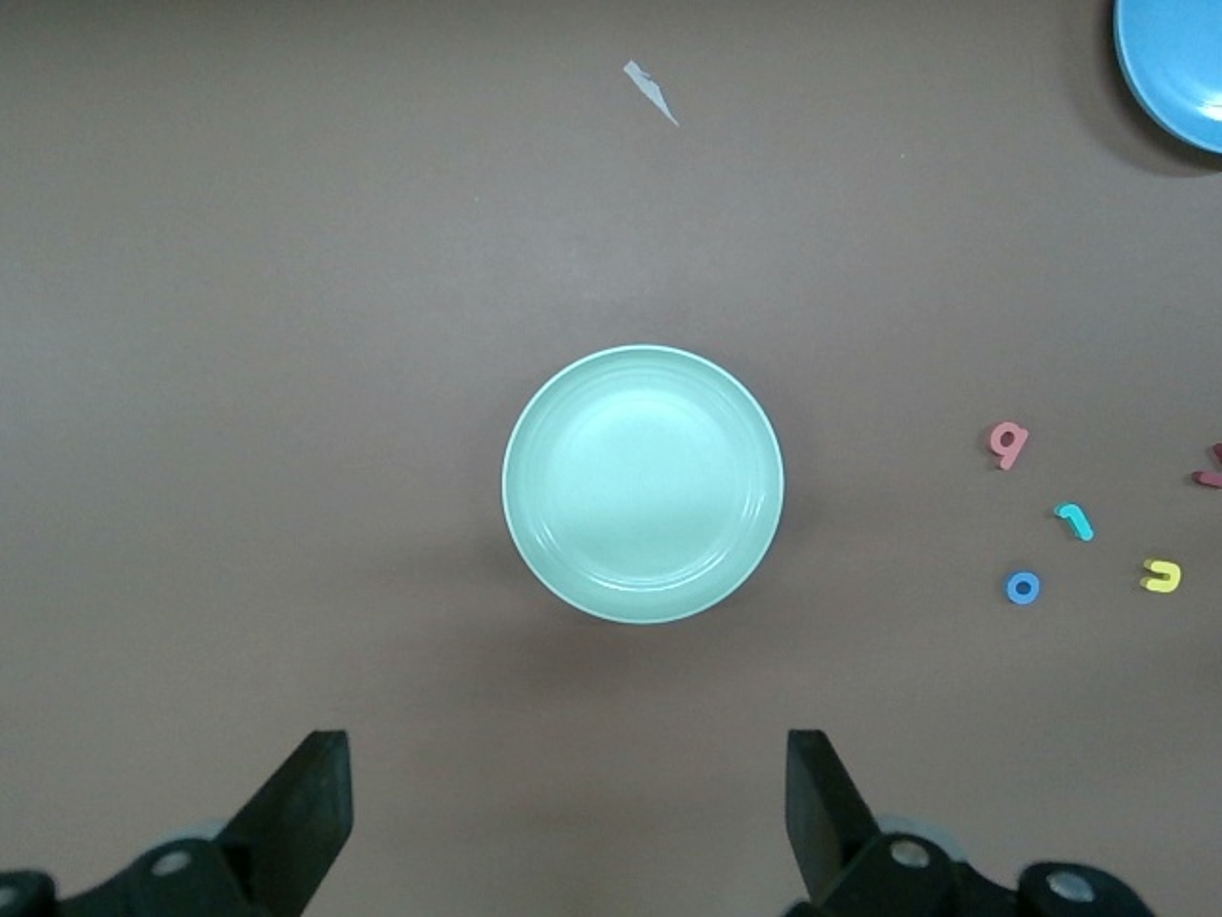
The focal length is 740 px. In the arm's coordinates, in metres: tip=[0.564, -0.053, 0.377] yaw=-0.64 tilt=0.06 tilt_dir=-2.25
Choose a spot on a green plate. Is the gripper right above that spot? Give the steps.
Green plate: pixel (642, 486)
Going straight down, the gripper lands at: (604, 476)
Offset right in the picture ~ 0.028 m
Offset up in the picture ~ -0.007 m
Picture right, in the arm's axes = (cos(yaw), sin(yaw)) = (cos(-0.64), sin(-0.64)) = (0.802, -0.597)
Picture up, in the arm's axes = (-sin(yaw), cos(yaw)) = (0.597, 0.802)
Move = offset right * picture right + offset up * picture up = 0.028 * (0.802, -0.597) + (-0.007) * (0.597, 0.802) = (0.018, -0.022) m
New position = tip + move = (0.564, -0.053) + (0.018, -0.022) = (0.582, -0.075) m
Length of the move = sqrt(0.018**2 + (-0.022)**2) = 0.028 m
Lined up (within 0.02 m)? 0.028 >= 0.02, so no
